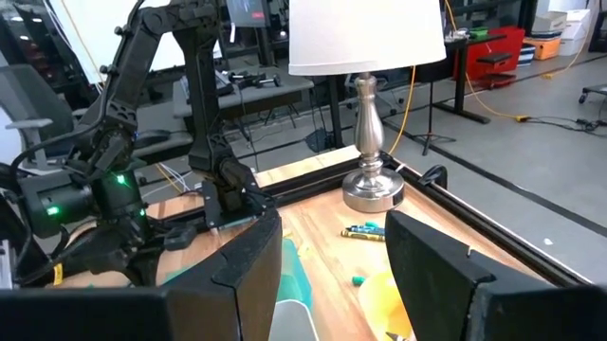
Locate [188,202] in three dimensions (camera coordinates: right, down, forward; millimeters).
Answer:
(-290, 77, 734)

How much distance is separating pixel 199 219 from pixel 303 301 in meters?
0.318

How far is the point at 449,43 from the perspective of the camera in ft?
8.332

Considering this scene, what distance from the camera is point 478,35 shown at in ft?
8.837

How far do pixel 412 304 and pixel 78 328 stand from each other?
76 mm

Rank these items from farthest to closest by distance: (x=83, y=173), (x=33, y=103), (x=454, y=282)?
1. (x=33, y=103)
2. (x=83, y=173)
3. (x=454, y=282)

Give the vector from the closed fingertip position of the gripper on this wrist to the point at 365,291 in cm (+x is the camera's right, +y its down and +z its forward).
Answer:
(5.4, 12.0, 24.2)

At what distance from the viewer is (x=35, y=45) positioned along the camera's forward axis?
9.043 feet

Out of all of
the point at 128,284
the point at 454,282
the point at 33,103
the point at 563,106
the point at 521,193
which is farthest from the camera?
the point at 563,106

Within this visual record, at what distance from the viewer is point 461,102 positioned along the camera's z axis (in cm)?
317.8

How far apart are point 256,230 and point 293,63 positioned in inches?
17.38

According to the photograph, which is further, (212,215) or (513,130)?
(513,130)

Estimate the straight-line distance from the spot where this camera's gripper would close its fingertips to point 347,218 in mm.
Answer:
499

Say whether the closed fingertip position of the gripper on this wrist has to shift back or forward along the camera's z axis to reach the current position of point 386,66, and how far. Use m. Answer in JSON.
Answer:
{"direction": "forward", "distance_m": 0.302}

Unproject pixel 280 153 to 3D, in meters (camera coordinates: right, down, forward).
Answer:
(-0.278, -0.156, 2.929)

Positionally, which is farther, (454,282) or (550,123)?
(550,123)

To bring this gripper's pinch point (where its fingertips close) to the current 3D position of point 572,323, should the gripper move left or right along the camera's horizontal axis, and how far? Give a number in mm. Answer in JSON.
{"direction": "right", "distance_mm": 23}

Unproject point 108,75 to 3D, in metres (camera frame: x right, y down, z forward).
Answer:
(-0.289, -0.136, 0.437)

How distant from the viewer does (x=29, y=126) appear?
2.084m

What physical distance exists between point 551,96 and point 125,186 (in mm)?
4101

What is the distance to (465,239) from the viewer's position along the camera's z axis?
502mm

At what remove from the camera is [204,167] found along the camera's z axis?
1.873 feet

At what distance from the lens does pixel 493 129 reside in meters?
2.779

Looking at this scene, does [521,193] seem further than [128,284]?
Yes

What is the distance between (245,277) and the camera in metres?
0.062

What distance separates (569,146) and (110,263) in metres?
2.992

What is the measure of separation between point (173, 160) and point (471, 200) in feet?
8.054
